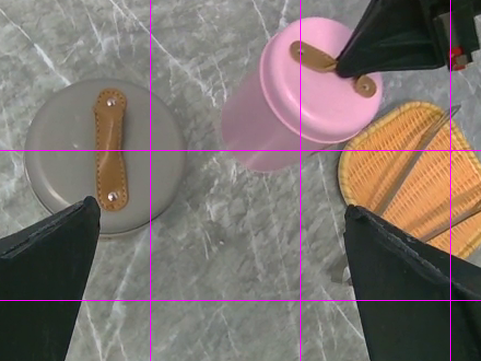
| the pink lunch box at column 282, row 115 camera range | 34.6 centimeters |
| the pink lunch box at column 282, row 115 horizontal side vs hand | right |
